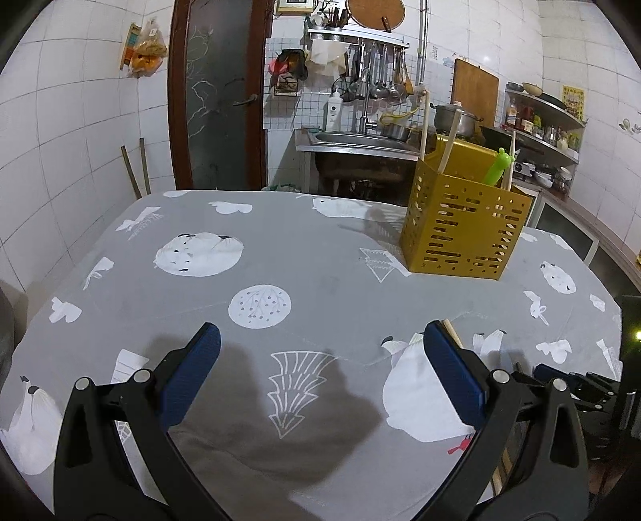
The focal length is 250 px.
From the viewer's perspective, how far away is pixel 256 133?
133.5 cm

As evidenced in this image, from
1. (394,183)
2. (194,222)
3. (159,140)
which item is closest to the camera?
(194,222)

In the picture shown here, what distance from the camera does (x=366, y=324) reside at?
0.222 m

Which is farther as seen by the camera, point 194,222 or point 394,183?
point 394,183

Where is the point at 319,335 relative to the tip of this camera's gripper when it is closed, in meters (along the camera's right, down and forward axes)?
(-0.001, 0.035, 0.079)

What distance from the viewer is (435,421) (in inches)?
5.57

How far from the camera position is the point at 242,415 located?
142 millimetres

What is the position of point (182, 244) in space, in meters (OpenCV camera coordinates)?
(-0.186, -0.015, 0.298)

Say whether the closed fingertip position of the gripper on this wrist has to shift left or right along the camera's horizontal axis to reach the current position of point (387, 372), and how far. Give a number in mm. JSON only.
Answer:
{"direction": "right", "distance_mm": 55}

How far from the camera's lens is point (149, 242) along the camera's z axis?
0.293 m

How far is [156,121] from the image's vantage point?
45.68 inches

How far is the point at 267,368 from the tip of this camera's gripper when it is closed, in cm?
8.3

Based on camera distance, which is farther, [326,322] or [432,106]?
[432,106]

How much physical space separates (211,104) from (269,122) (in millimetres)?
390

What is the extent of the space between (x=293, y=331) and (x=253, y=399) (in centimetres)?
7.3

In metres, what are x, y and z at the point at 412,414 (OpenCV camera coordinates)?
(0.069, 0.119, 0.149)

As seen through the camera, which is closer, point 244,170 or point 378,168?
point 378,168

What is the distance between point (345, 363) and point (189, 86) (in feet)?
5.433

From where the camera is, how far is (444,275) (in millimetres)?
289

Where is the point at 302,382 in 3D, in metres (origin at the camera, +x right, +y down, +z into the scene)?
(-0.014, 0.096, 0.171)

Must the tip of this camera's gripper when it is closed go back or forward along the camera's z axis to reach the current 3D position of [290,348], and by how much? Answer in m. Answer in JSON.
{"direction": "forward", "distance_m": 0.066}

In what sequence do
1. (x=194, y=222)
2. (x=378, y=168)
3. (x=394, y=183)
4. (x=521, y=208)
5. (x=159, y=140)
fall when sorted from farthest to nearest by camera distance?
(x=159, y=140) > (x=394, y=183) > (x=378, y=168) > (x=194, y=222) > (x=521, y=208)

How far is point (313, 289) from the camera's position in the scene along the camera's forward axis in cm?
25.6

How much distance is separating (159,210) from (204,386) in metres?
0.341

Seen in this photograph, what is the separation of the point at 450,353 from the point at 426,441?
109mm

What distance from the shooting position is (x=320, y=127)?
52.83 inches

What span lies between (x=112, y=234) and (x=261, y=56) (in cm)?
134.2
